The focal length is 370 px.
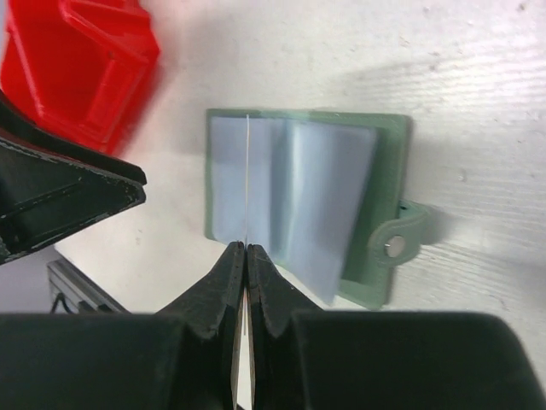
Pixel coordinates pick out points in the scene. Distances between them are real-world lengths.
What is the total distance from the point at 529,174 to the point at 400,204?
0.185 ft

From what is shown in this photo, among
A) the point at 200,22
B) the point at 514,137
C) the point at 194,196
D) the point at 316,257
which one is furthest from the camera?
the point at 194,196

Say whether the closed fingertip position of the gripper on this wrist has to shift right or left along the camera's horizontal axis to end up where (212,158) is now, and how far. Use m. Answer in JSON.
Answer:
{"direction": "left", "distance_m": 0.037}

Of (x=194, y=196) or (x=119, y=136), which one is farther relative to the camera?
(x=119, y=136)

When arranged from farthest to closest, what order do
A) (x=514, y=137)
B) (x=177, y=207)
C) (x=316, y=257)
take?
(x=177, y=207) > (x=316, y=257) > (x=514, y=137)

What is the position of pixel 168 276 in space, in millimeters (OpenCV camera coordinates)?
(-110, 74, 381)

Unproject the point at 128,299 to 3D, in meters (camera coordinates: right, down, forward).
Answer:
(-0.188, 0.123, 0.470)

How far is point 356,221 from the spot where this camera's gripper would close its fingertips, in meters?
0.09

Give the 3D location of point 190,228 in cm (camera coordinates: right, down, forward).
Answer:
(-7.6, 2.2, 33.7)

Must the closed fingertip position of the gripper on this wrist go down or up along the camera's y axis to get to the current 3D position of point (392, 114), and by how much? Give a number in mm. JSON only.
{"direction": "up", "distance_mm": 64}

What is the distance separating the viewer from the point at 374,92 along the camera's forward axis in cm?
19.3

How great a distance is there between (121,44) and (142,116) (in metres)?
0.09

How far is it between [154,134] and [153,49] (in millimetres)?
78

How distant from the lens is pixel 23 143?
7.35 inches

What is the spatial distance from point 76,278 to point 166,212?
1.264ft

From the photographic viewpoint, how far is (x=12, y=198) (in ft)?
0.63

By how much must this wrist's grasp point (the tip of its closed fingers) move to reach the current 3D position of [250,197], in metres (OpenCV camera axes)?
(-0.005, -0.023, 0.116)

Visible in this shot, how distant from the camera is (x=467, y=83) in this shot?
0.16m

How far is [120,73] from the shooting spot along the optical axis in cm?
30.5

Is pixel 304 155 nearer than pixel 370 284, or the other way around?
pixel 370 284

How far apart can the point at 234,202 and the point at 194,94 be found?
0.10 metres

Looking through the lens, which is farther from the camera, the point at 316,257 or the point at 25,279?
the point at 25,279

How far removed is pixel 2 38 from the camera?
615 millimetres

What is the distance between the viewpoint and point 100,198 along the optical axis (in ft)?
0.69

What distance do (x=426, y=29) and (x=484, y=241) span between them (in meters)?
0.10

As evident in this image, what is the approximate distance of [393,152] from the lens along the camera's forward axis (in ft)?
0.63

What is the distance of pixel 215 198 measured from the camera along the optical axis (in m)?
0.30
